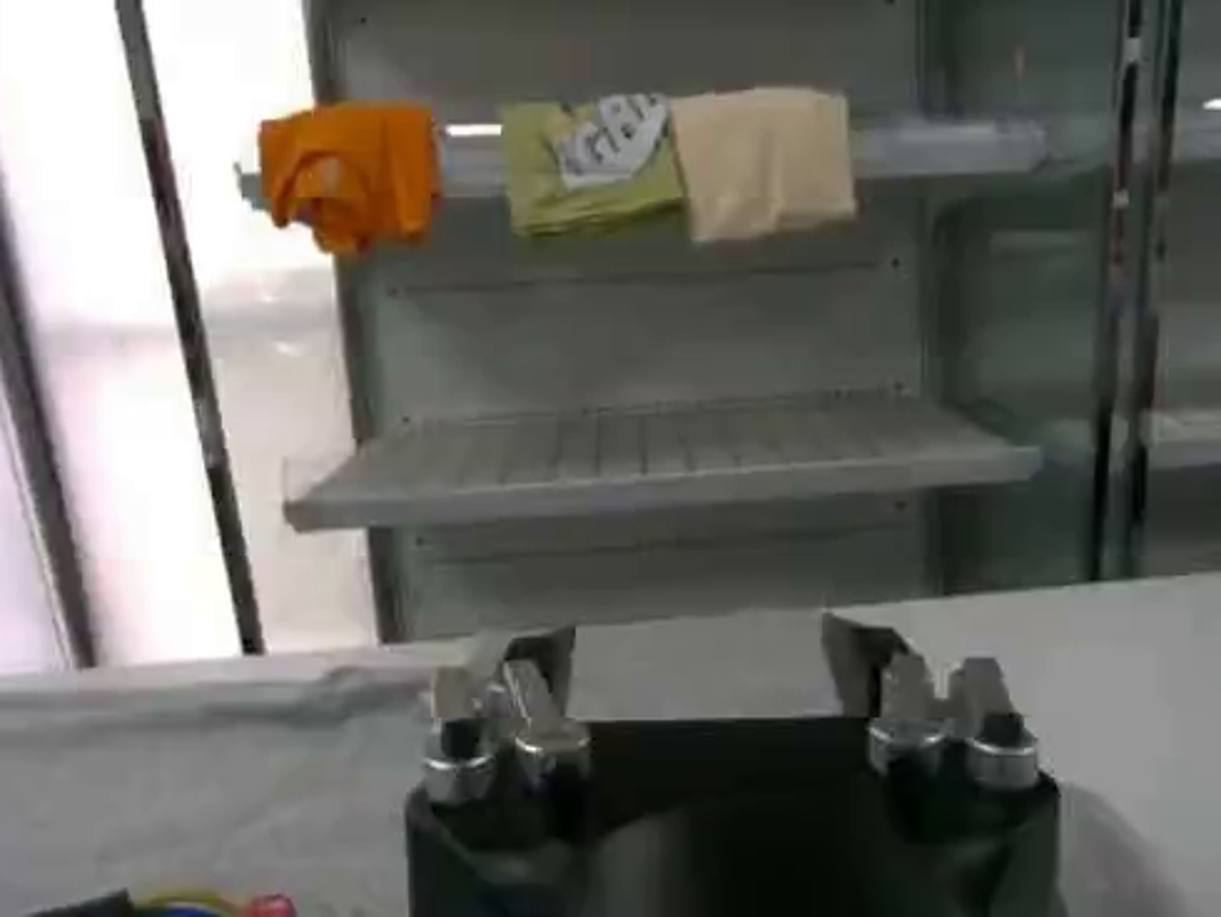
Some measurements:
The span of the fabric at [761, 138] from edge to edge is 18.4 cm.
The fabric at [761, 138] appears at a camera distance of 89.6 cm.
